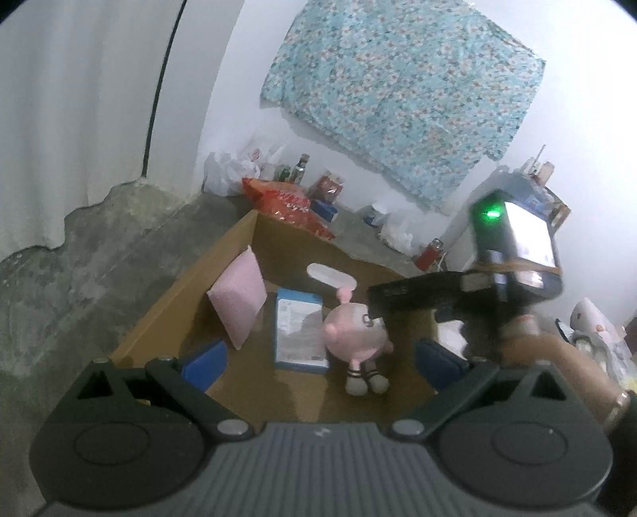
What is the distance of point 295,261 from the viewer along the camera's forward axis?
44.3cm

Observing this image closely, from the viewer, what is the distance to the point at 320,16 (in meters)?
1.132

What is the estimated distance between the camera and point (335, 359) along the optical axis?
1.285 ft

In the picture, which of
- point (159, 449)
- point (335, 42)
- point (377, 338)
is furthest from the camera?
point (335, 42)

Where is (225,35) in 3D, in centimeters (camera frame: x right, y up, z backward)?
(-36.7, 90.3, -82.2)

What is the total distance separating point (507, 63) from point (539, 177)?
660 millimetres

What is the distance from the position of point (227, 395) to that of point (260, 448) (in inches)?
11.28

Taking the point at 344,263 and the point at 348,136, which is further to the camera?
the point at 348,136

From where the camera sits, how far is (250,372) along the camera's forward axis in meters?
0.342

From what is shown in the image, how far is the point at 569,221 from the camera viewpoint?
1.424m

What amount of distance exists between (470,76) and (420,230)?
965 millimetres

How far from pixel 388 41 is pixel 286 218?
109.0cm

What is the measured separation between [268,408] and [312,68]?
5.220ft

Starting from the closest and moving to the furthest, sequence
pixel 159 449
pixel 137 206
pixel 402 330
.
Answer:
pixel 159 449
pixel 402 330
pixel 137 206

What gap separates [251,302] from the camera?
0.376 metres

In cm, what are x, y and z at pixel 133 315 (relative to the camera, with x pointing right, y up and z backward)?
(-55.8, -12.6, -75.4)

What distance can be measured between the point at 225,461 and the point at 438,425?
1.92 inches

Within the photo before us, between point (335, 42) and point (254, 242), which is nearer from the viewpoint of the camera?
point (254, 242)

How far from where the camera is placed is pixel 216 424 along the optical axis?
6.1 centimetres

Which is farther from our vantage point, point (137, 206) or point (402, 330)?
point (137, 206)

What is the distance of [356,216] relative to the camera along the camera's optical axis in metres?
1.747

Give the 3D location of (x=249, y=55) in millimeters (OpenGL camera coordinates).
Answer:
(-324, 968, -1037)

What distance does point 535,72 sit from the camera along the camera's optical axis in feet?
3.410
